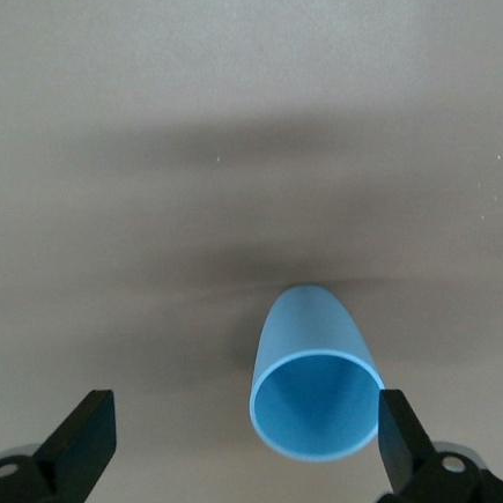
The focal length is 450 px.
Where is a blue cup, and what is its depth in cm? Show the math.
Pixel: (304, 415)
Endpoints: (306, 459), (331, 295)
Apparent span = sqrt((331 - 306)^2 + (459 - 295)^2) = 166 px
True span ≈ 10.7 cm
Distance = focal length * true span / apparent span = 450 * 10.7 / 166 = 29.0 cm
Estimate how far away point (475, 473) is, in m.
0.10
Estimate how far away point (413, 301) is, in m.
0.34
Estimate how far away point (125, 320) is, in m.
0.34
